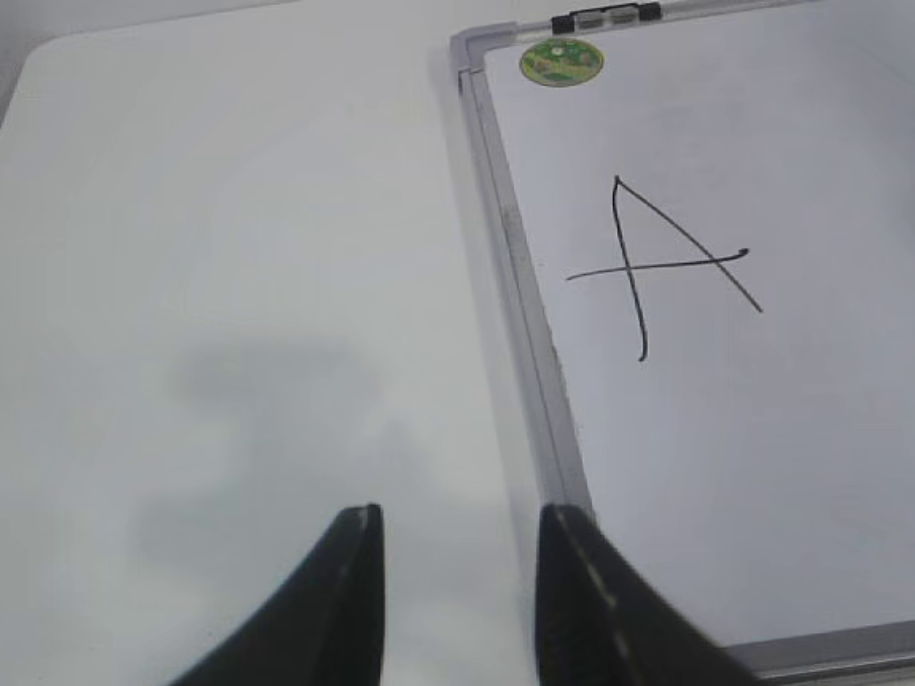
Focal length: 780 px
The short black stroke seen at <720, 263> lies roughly 37.1 centimetres from the fingertips.
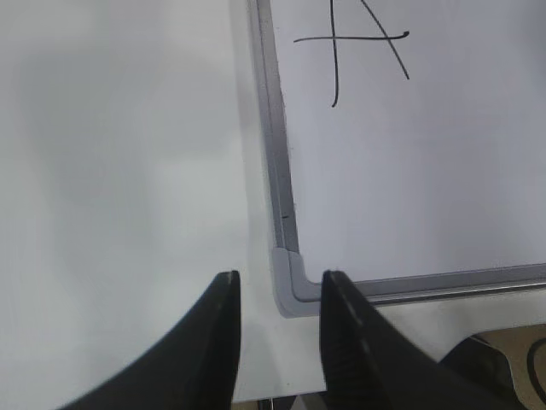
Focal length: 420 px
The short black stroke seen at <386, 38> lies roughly 35.3 centimetres from the fingertips.
